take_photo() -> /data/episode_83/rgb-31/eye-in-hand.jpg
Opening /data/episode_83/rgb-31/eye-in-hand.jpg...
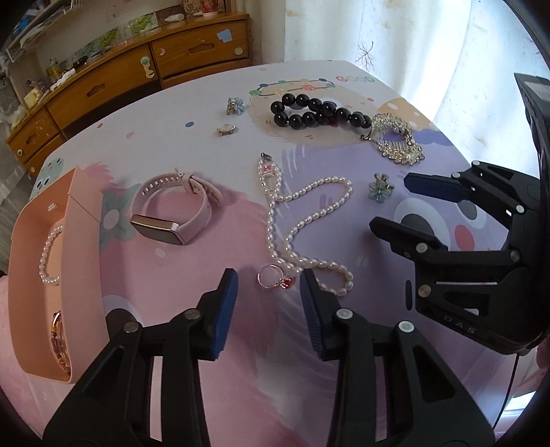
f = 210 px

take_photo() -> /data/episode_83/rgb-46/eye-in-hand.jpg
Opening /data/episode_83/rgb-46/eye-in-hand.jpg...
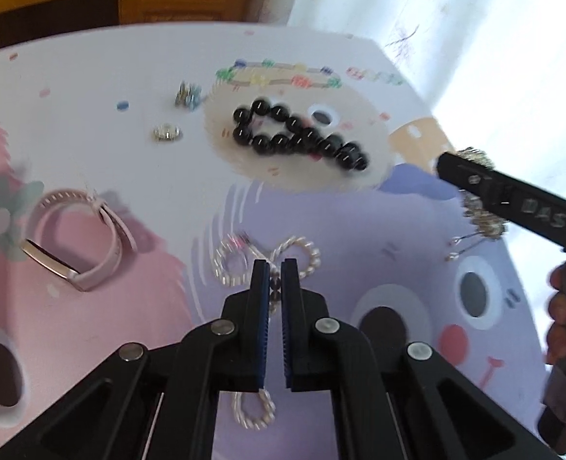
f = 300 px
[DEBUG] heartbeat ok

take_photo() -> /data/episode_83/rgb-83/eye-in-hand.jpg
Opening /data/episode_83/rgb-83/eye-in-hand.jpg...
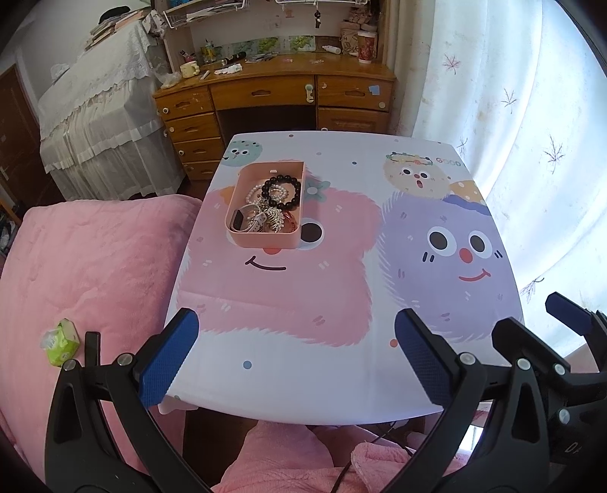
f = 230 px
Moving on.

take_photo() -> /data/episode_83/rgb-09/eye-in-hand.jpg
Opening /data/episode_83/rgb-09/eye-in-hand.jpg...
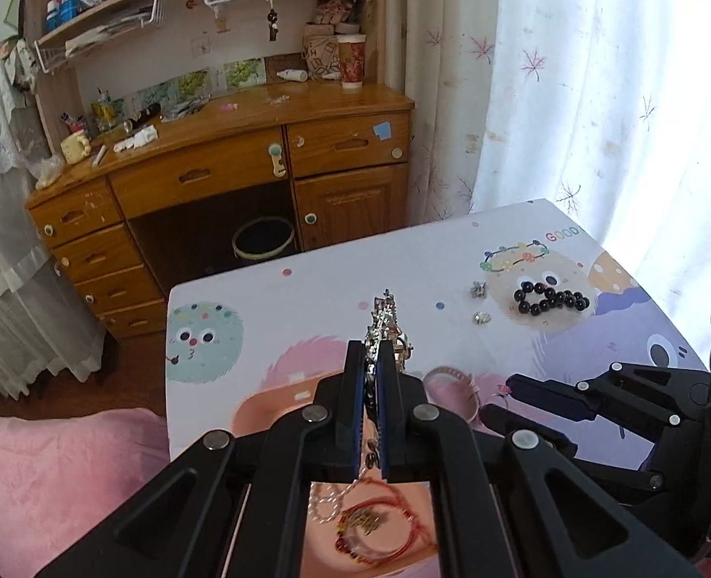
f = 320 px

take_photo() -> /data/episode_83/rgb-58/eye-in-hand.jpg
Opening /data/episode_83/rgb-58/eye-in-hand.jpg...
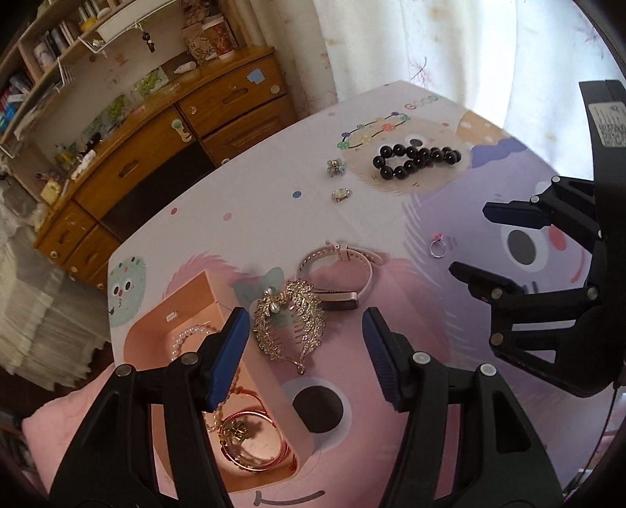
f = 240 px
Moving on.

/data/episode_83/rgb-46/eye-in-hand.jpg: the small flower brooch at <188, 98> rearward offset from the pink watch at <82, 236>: 56 millimetres
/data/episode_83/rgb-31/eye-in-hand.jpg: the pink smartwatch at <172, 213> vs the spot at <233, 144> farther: the spot at <233, 144>
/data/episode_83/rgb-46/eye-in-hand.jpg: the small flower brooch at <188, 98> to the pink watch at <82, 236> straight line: 135 millimetres
